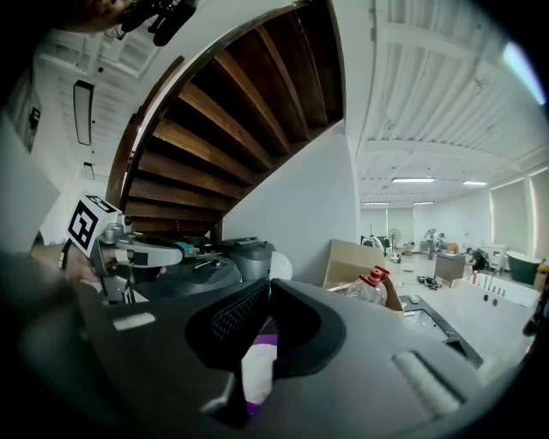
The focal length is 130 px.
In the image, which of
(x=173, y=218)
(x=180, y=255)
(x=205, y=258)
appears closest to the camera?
(x=180, y=255)

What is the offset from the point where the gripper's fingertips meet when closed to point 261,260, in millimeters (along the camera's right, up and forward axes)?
(-80, -313, 908)

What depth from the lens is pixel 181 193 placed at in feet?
3.752

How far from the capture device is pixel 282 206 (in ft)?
4.885

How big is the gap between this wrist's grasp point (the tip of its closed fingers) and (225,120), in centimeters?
105.6

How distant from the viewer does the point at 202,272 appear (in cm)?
44.5

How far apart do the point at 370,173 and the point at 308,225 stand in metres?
2.671

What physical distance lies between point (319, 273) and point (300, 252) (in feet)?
1.050

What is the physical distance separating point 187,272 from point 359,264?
1.304m

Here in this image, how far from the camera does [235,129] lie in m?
0.890

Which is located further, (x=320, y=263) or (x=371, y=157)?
(x=371, y=157)

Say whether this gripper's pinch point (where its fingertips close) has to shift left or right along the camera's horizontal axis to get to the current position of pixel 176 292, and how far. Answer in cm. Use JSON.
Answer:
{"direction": "left", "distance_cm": 30.4}

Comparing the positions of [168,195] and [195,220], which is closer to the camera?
[168,195]

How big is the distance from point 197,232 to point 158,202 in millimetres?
806

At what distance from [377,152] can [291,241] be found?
1886 millimetres

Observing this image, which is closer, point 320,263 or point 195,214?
point 320,263

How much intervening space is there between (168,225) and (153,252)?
1.633 metres

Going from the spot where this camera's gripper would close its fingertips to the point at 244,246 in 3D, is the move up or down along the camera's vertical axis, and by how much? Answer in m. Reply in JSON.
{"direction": "down", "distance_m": 0.208}

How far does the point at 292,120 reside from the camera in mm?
1052

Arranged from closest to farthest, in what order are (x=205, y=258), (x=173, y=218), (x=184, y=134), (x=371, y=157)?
(x=205, y=258)
(x=184, y=134)
(x=173, y=218)
(x=371, y=157)

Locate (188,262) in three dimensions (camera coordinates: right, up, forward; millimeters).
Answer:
(-364, -208, 489)

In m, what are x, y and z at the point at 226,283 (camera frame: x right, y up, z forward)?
(-0.196, -0.298, 0.509)

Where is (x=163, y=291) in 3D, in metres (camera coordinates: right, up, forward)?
(-0.357, -0.254, 0.314)

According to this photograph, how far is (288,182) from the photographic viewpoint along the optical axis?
146.6 centimetres

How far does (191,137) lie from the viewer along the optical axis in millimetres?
780

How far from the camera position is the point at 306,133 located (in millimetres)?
1258

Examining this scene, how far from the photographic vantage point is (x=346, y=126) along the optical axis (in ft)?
3.836
